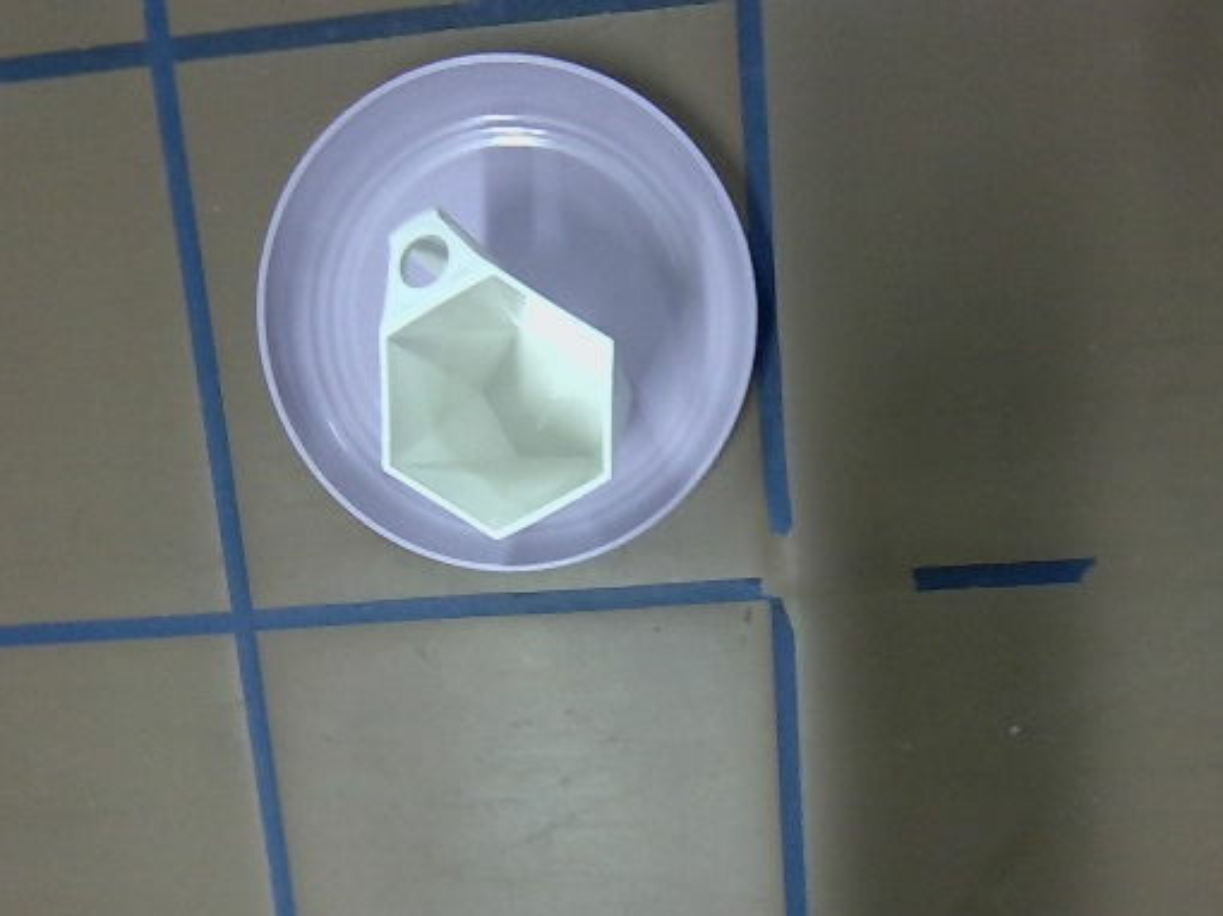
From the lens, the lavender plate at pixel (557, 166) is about 44.1 cm away.
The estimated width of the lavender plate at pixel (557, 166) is 19.9 cm.
